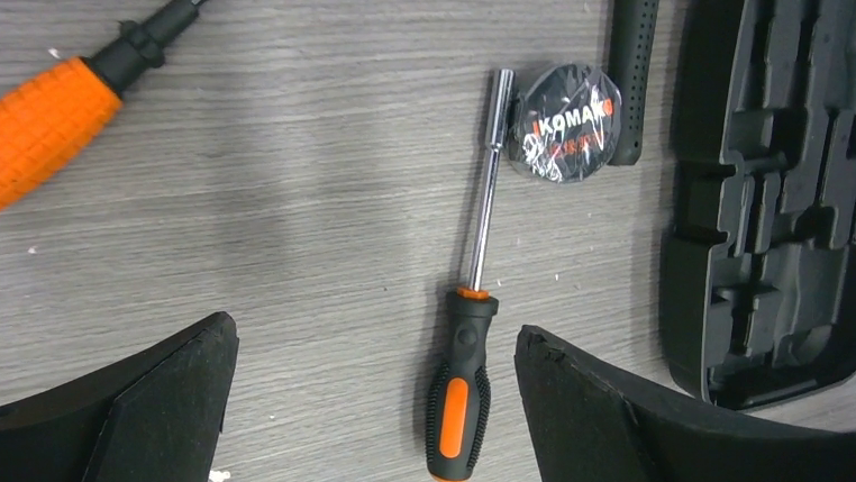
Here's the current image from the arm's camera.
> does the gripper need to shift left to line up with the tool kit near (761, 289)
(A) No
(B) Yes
A
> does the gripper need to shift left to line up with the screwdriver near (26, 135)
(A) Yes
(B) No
A
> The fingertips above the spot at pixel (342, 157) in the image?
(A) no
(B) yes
A
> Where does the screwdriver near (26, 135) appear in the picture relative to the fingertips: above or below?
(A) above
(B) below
A
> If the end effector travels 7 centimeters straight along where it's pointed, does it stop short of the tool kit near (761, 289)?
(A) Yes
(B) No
A
